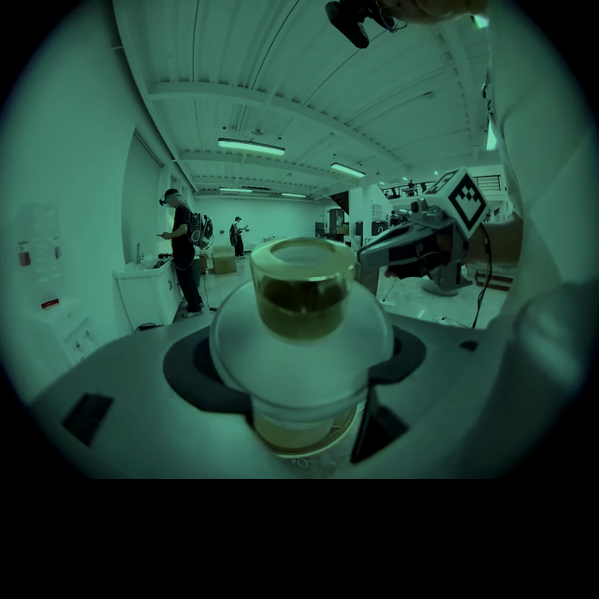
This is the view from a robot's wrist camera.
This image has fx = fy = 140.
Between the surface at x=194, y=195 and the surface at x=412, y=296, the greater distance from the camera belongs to the surface at x=194, y=195.
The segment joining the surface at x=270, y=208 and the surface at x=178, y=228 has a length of 4.5 m.
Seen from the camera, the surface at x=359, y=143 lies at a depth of 2.3 m.
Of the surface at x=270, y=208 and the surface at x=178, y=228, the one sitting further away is the surface at x=270, y=208.
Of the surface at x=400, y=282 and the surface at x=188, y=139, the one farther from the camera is the surface at x=400, y=282.
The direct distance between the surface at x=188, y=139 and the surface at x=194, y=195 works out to 3.4 m.
